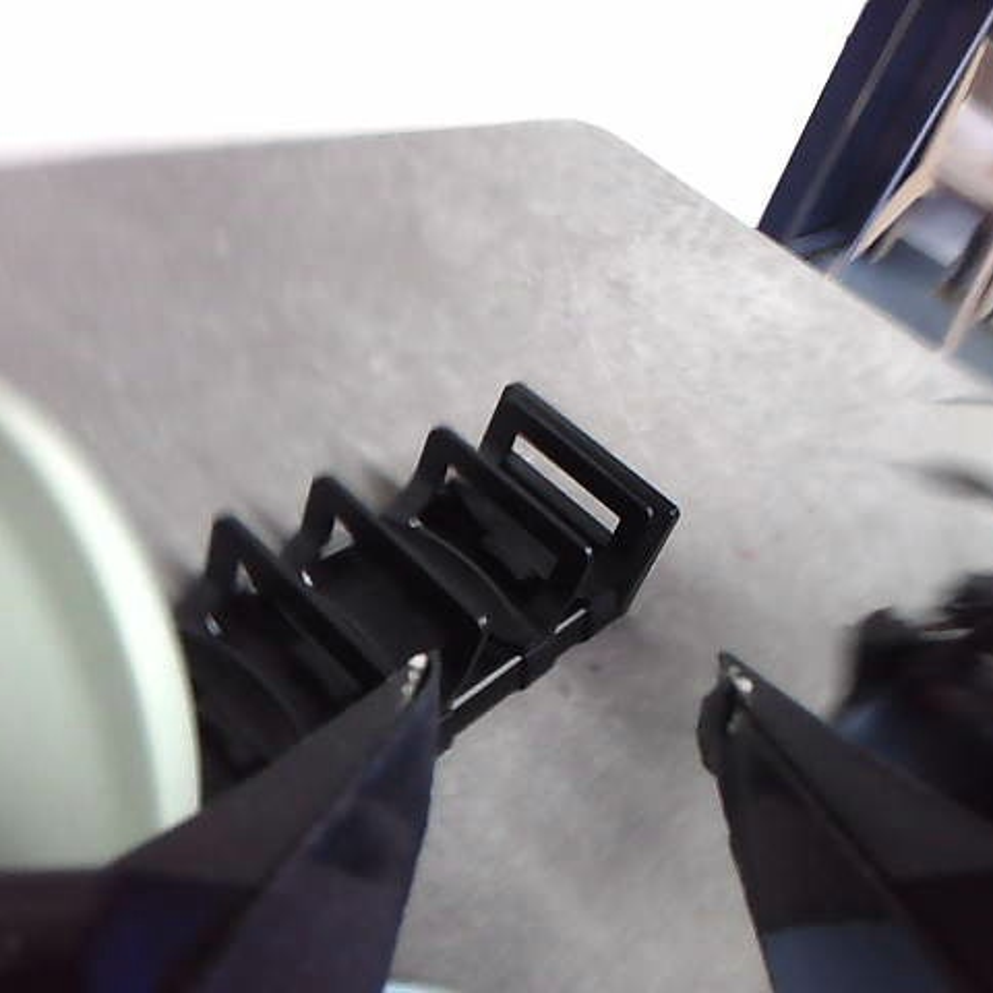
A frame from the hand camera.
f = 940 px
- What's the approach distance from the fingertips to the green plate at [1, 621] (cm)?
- 12.7 cm
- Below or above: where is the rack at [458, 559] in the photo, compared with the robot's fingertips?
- above
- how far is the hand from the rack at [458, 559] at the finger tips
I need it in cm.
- 34.8 cm
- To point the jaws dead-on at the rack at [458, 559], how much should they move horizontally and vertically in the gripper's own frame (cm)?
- left: 6.0 cm / down: 12.1 cm
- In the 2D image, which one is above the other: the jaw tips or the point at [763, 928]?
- the jaw tips
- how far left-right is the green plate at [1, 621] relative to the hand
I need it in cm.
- left: 16.0 cm
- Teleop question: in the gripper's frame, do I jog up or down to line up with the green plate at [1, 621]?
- down
